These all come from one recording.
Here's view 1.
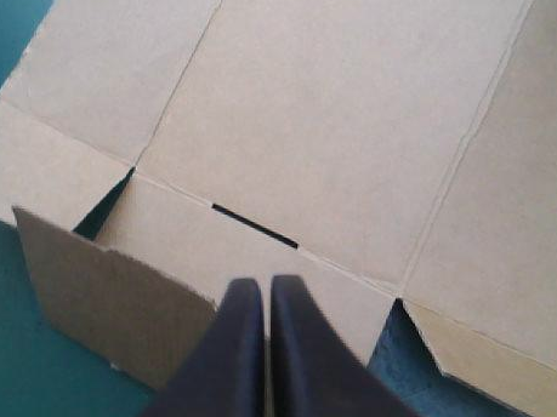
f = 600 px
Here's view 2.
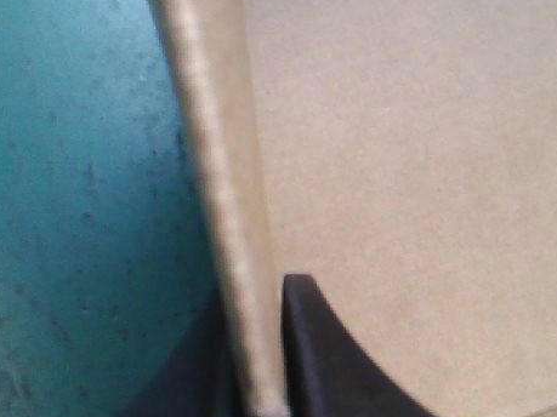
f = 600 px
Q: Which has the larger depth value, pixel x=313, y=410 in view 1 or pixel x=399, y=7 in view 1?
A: pixel x=399, y=7 in view 1
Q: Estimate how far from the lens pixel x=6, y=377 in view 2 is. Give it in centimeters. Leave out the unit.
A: 19.6
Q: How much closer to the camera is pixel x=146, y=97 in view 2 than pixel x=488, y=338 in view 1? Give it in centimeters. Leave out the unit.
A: 14.9
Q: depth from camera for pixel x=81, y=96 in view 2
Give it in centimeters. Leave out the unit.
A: 19.2
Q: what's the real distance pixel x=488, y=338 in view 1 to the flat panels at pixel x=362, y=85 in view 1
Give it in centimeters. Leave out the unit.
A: 16.5
